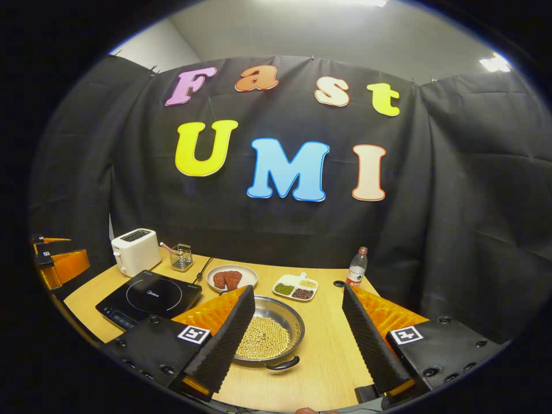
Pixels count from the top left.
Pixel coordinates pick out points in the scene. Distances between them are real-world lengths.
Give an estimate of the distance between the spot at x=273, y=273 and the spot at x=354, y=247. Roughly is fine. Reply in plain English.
Just about 16 inches.
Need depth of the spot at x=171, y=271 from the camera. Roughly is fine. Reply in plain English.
The spot at x=171, y=271 sits about 27 inches away.
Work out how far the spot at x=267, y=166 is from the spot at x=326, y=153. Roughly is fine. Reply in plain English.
11 inches
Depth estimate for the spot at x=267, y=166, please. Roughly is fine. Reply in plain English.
It's roughly 32 inches from the lens.
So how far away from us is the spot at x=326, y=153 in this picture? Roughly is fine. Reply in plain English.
Around 31 inches.
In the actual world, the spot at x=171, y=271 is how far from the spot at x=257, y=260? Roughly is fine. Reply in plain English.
The distance is about 17 inches.
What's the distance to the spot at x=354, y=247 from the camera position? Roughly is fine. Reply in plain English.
It's about 33 inches away.
